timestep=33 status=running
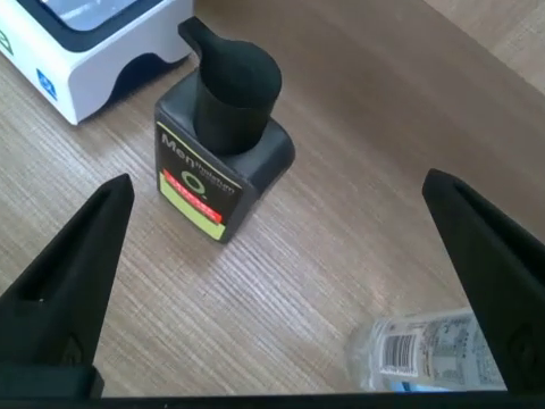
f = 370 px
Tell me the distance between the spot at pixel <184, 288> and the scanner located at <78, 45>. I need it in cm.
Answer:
~16.2 centimetres
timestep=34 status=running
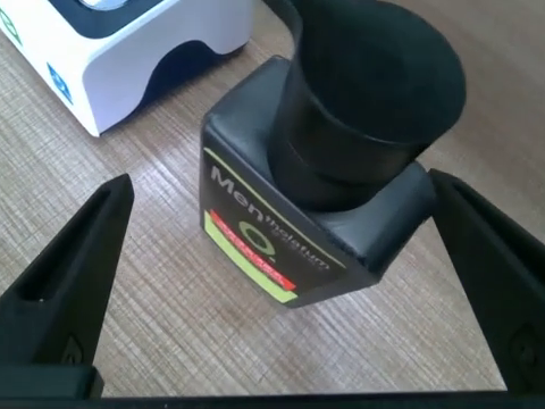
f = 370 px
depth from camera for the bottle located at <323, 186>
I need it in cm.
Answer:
8.6 centimetres.
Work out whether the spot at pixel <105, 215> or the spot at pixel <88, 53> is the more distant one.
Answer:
The spot at pixel <88, 53>, by depth.
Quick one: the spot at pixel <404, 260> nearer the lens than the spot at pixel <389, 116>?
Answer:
No.
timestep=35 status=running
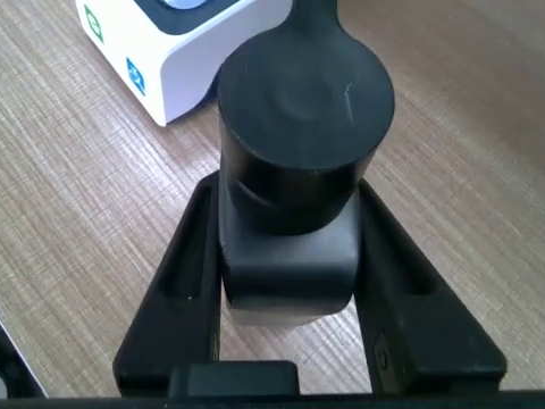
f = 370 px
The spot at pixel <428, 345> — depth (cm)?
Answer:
That's 7.4 centimetres.
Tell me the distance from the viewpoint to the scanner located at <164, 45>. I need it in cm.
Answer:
16.9 centimetres.
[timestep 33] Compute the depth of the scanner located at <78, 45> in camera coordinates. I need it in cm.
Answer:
Close to 21.2 centimetres.
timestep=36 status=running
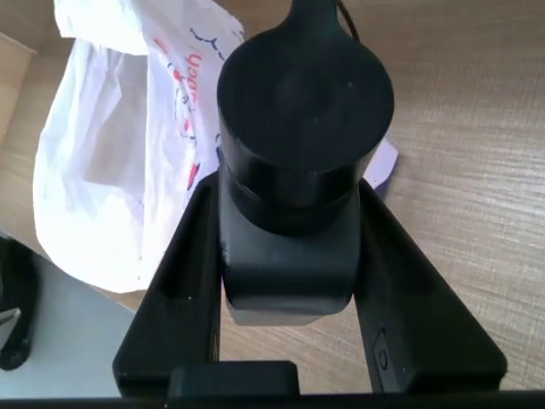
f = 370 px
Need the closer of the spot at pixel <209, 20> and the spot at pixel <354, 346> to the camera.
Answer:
The spot at pixel <354, 346>, by the look of it.
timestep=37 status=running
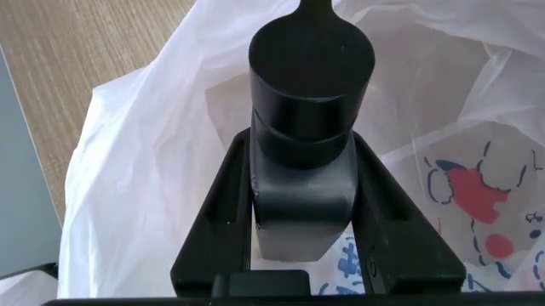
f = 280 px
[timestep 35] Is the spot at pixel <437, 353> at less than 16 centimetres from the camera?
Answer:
Yes.
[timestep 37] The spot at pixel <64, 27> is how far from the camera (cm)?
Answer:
I'd estimate 19.2 centimetres.
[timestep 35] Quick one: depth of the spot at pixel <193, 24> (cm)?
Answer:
About 17.5 centimetres from the camera.
